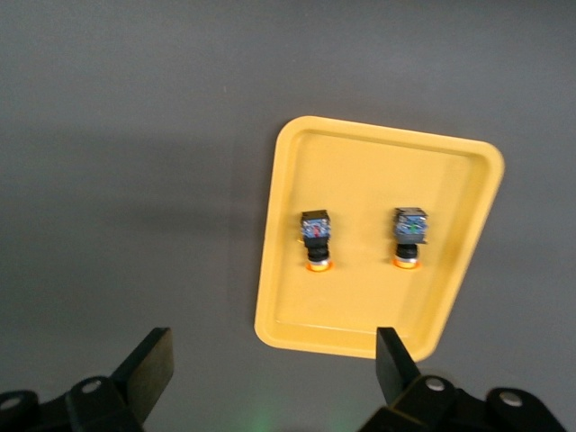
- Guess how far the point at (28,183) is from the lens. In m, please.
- About 0.448 meters from the camera.
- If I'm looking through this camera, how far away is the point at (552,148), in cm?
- About 41.9 centimeters from the camera.
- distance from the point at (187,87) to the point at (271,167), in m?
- I'd say 0.134 meters.
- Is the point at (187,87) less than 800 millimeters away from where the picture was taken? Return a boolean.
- true
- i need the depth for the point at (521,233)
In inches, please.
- 18.3 inches from the camera.
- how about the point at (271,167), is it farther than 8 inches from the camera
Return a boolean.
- true
